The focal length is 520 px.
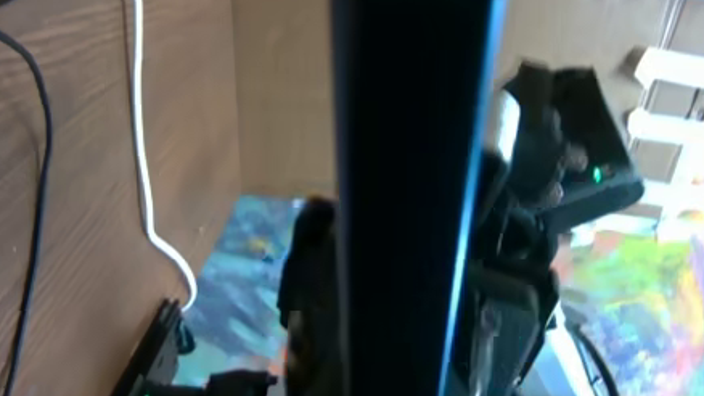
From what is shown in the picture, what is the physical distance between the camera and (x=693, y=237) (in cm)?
107.6

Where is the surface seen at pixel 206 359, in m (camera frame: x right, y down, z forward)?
(-0.350, 0.389, 1.273)

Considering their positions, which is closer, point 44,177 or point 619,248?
point 44,177

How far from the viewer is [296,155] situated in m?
1.011

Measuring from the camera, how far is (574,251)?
1.107 m

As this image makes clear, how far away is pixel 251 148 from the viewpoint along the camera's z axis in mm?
1010

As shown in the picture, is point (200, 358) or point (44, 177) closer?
point (44, 177)

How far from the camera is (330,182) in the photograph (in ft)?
3.399

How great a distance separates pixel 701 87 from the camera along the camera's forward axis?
0.910 metres

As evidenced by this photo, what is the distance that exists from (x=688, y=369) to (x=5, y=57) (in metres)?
1.488

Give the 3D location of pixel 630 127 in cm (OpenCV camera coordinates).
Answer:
(51.9, -13.0, 95.3)

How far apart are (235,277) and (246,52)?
1.649ft

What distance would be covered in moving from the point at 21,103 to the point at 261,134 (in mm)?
623

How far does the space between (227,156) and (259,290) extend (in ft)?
1.265

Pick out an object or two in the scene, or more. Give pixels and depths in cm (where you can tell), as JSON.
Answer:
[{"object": "black cable", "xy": [45, 127]}, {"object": "white cord", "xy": [139, 108]}, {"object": "phone", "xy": [412, 140], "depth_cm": 4.6}]

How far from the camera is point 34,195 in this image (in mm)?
399

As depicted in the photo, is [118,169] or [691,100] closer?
[118,169]

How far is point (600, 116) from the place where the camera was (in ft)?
0.751
